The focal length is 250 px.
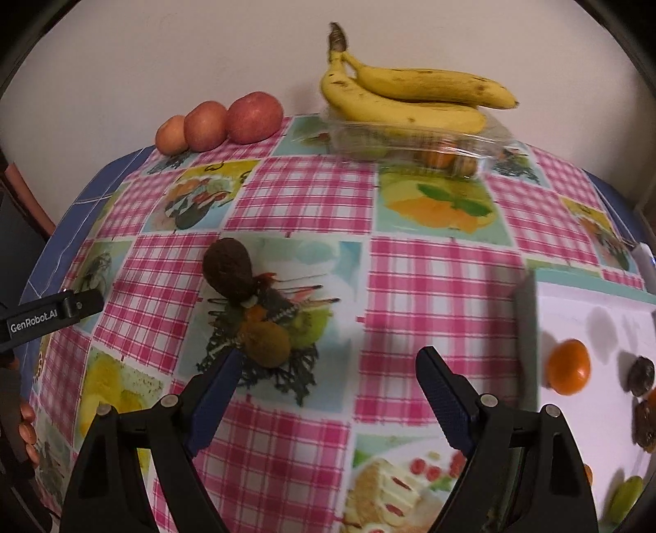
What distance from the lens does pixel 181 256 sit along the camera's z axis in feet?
0.639

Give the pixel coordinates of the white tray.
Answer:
[603, 304]

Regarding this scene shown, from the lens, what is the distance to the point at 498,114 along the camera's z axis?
0.799 ft

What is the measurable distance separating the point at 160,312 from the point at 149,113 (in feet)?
1.472

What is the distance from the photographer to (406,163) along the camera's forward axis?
0.218m

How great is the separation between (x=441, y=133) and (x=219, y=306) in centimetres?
22.7

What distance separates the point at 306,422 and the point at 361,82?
28.6 cm

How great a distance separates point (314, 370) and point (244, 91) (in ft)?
1.337

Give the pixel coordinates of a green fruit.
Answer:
[627, 494]

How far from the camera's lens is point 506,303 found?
0.459ft

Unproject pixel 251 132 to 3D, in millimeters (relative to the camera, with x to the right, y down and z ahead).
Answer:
(-95, -190, 269)

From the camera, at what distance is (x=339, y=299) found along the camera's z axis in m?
0.160

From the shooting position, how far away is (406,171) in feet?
0.719

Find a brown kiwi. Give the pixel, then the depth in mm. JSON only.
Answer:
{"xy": [267, 343], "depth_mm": 129}

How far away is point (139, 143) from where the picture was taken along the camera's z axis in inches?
15.02

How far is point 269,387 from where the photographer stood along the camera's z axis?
13.7 centimetres

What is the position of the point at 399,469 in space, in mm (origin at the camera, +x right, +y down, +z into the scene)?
(39, 102, 104)

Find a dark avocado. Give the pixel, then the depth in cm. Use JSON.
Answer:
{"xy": [228, 269], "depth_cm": 15.1}

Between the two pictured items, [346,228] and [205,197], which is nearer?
[346,228]

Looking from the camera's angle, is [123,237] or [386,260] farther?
[123,237]

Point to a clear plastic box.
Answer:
(418, 146)

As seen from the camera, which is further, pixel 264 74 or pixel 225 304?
pixel 264 74
